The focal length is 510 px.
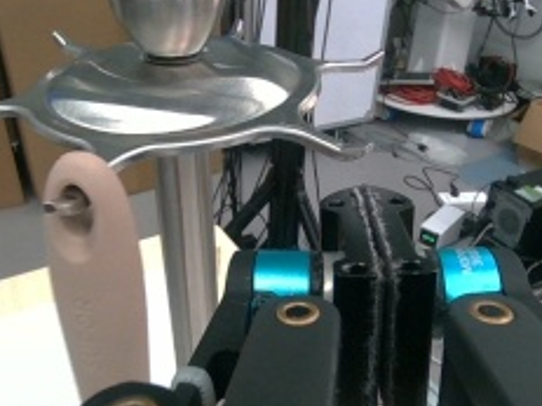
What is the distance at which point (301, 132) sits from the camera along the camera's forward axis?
0.128 meters

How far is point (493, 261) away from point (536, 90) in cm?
326.2

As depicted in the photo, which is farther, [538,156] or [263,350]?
[538,156]

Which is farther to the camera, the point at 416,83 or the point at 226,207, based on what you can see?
the point at 416,83

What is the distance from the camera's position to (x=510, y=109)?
2.819 m

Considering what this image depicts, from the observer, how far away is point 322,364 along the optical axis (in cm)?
6.0

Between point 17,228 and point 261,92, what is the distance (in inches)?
75.91

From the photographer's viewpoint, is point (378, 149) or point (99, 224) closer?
point (99, 224)

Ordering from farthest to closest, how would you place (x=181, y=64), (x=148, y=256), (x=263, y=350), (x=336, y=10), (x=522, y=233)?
(x=336, y=10)
(x=522, y=233)
(x=148, y=256)
(x=181, y=64)
(x=263, y=350)

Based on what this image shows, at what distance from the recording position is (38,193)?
1.922m

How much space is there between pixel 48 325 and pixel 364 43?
6.845ft

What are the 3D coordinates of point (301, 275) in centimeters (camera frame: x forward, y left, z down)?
(8.8, -0.5, 1.3)

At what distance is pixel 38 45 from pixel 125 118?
69.32 inches

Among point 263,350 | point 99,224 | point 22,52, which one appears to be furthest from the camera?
point 22,52

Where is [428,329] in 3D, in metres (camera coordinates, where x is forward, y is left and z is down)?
(0.082, -0.026, 0.021)

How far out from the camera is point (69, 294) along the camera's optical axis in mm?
121

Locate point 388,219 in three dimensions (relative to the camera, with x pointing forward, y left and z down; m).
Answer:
(0.097, -0.023, 0.003)

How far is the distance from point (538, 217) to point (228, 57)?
1532 millimetres

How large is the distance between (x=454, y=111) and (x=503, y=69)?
0.557 m

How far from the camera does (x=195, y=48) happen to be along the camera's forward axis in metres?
0.146

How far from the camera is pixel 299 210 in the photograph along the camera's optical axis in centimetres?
160.2

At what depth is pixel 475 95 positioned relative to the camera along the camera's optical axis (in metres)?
2.784

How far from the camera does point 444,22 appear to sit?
8.857 ft
